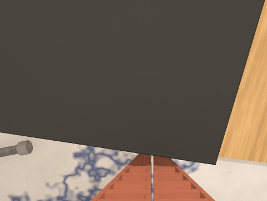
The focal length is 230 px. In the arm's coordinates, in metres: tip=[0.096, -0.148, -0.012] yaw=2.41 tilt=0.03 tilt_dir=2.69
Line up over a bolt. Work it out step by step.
Bolt: at (5, 151)
Spot straight below the gripper: (149, 120)
Error right in the image ≈ -0.095 m
Error up in the image ≈ -0.018 m
Image right, in the arm's axes = (cos(yaw), sin(yaw)) = (cos(2.41), sin(2.41)) = (-0.744, 0.668)
Image up, in the arm's axes = (-sin(yaw), cos(yaw)) = (-0.668, -0.744)
Move = error right * image right + error up * image up = -0.095 * (-0.744, 0.668) + (-0.018) * (-0.668, -0.744) = (0.083, -0.050) m
Goal = tip + move = (0.096, -0.148) + (0.083, -0.050) = (0.179, -0.198) m
Length of the move = sqrt(0.083^2 + (-0.050)^2) = 0.097 m
Lined up to begin with (within 0.02 m)? 0.097 >= 0.02, so no
